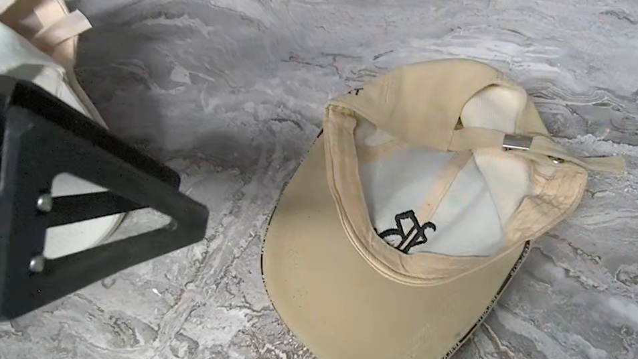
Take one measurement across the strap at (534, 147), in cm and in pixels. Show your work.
True span: about 13.5 cm
Edges: (451, 136), (625, 161)
Apparent span = sqrt((625 - 451)^2 + (161 - 136)^2) = 176 px
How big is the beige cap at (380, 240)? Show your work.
True span: about 26.1 cm
Edges: (295, 334), (520, 87)
Apparent span = sqrt((520 - 295)^2 + (334 - 87)^2) = 334 px
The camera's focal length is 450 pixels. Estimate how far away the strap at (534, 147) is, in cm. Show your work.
Distance = focal length * true span / apparent span = 450 * 13.5 / 176 = 34.5 cm
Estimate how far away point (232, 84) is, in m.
0.497
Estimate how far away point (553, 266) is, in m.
0.345
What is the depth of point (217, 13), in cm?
55.9
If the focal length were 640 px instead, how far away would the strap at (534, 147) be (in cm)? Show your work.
Distance = focal length * true span / apparent span = 640 * 13.5 / 176 = 49.1 cm
